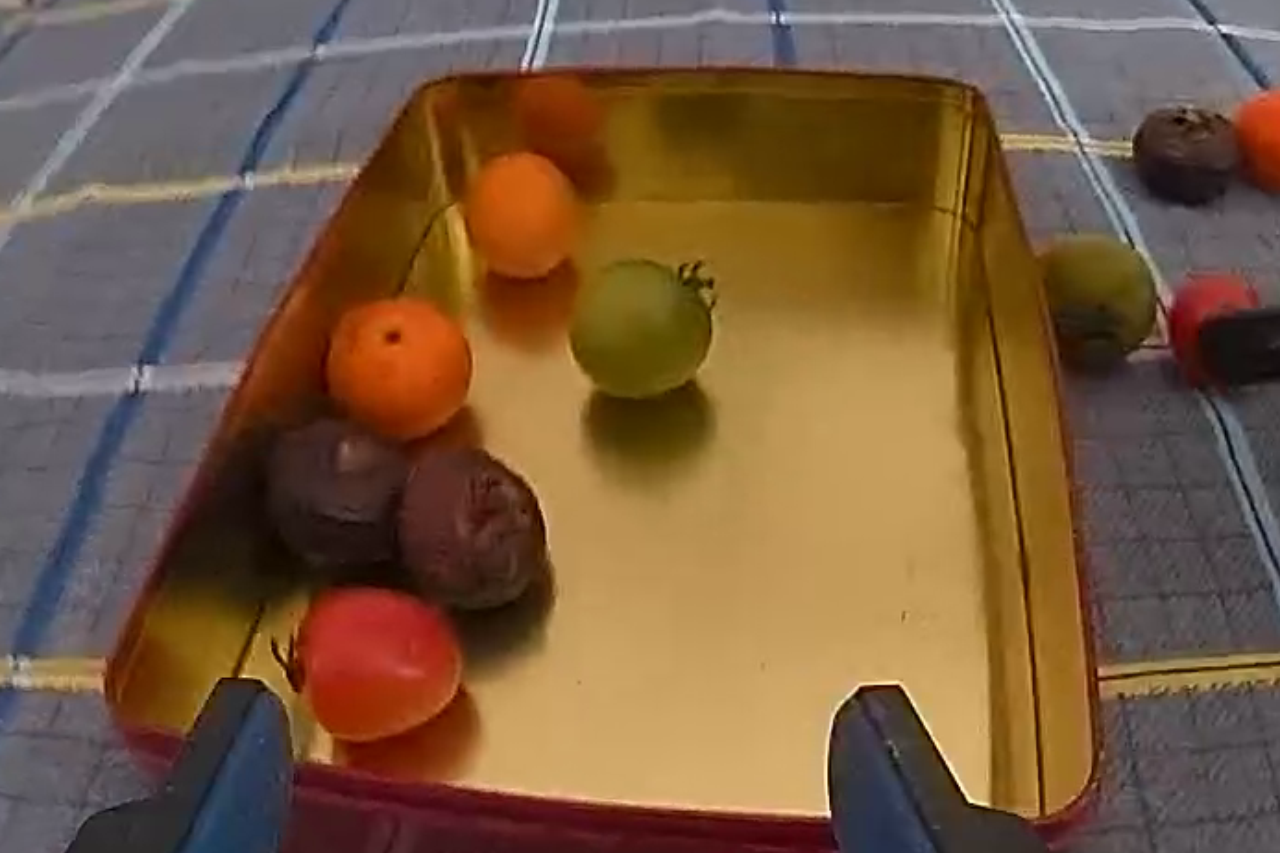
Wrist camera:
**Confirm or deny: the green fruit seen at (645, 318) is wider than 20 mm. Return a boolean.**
True

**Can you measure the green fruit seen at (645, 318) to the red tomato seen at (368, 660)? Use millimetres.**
Around 112 mm.

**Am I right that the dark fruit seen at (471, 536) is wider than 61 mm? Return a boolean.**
False

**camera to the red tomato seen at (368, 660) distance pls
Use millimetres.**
Around 219 mm.

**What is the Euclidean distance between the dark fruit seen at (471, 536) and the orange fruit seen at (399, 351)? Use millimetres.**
Around 63 mm.

